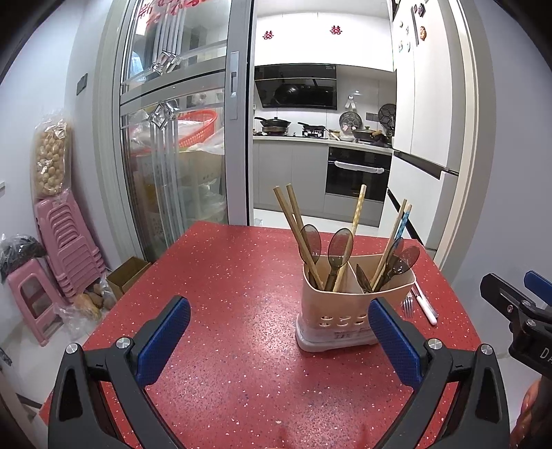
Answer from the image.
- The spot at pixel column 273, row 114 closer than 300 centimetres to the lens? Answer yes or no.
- Yes.
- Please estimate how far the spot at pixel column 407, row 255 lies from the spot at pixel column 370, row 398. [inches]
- 8.4 inches.
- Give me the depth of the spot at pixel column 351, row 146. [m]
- 1.709 metres.
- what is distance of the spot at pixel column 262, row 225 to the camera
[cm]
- 196.6 centimetres.
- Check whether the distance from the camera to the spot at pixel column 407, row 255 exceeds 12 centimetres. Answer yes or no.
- Yes.
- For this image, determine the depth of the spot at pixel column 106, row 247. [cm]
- 98.7 centimetres.
